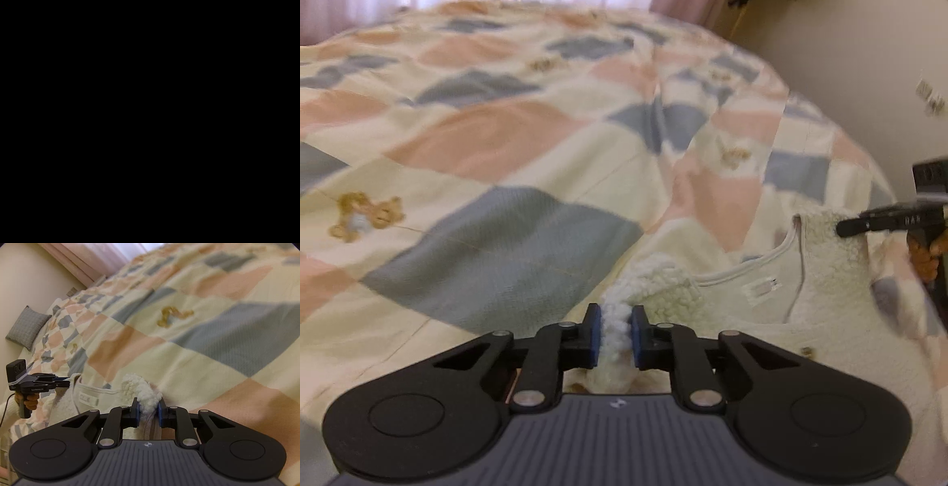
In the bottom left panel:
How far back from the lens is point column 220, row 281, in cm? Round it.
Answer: 21
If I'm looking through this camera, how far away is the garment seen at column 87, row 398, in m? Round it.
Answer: 0.26
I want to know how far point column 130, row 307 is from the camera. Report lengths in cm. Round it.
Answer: 31
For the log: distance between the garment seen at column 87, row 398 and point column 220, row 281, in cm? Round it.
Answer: 35
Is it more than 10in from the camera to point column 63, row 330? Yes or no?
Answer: Yes.
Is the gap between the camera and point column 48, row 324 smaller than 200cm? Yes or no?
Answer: Yes.
